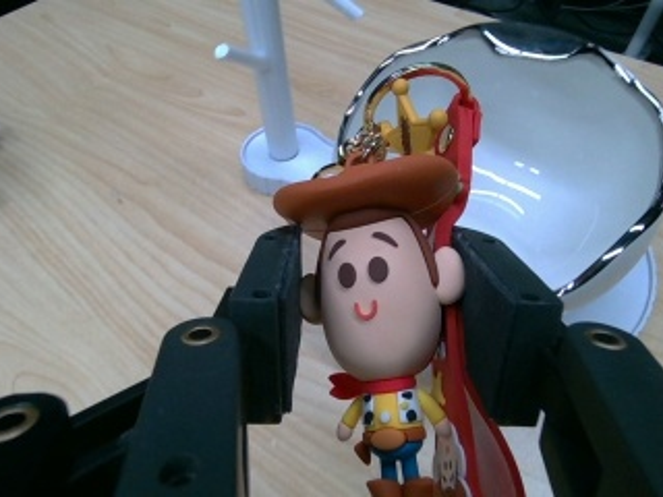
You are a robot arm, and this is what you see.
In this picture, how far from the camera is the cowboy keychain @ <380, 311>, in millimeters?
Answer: Around 85 millimeters.
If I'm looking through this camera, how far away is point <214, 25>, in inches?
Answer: It's 17.3 inches away.
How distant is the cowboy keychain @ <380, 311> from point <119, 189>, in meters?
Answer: Just about 0.280 meters.
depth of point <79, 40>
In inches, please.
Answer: 17.4 inches from the camera.
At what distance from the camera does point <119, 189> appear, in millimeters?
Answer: 312 millimeters, roughly.
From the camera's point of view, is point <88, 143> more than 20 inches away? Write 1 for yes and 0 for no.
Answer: 0
